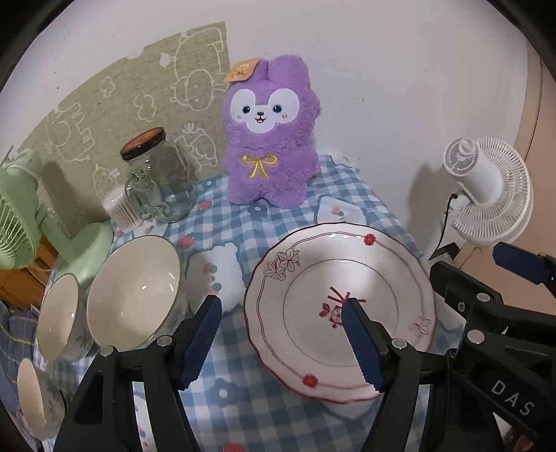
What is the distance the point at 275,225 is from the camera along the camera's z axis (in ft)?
0.915

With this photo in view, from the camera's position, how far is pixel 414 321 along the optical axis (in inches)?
6.24

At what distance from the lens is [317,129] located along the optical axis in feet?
1.141

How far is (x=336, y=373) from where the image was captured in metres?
0.147

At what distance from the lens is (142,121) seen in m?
0.251

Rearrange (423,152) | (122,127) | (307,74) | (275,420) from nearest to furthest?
(275,420)
(307,74)
(122,127)
(423,152)

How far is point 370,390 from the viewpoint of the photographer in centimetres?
12.2

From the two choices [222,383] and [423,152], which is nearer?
[222,383]

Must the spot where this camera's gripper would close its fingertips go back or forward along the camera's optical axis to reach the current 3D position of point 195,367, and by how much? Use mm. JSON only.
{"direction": "back", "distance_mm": 58}

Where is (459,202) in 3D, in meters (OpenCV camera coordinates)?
(0.404, -0.092, 0.351)

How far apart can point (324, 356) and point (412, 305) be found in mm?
96

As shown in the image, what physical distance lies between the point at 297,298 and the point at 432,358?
152mm

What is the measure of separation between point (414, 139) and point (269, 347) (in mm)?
528

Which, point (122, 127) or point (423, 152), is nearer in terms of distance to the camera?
point (122, 127)

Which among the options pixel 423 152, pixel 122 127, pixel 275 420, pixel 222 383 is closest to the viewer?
pixel 275 420

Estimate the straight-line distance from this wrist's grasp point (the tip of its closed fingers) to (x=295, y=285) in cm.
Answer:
8.6

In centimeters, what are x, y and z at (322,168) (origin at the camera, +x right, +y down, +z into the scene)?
(7.4, -13.2, 35.5)

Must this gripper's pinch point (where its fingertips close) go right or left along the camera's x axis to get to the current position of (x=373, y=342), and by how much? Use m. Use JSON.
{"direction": "right", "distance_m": 0.038}

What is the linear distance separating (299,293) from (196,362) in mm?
146

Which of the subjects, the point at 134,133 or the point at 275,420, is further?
the point at 134,133

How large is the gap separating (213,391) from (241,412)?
3.4 centimetres

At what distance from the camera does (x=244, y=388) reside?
0.522ft

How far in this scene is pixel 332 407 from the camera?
5.50 inches

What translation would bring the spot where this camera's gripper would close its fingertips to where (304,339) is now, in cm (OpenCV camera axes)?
(2.2, 5.4, 5.0)

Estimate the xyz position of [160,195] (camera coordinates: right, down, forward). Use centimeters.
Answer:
(-17.1, -6.7, 26.6)

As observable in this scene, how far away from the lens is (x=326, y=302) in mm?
201

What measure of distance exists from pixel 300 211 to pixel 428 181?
50.0cm
